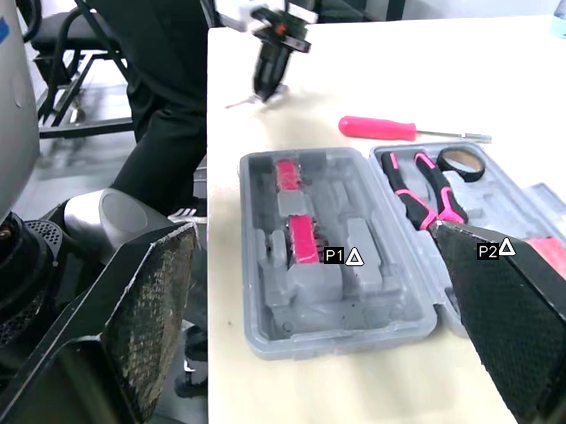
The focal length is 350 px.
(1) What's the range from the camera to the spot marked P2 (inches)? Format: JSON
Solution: {"estimate_in": 2.9}
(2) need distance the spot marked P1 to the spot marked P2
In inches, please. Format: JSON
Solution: {"estimate_in": 7.2}
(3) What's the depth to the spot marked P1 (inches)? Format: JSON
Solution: {"estimate_in": 10.0}
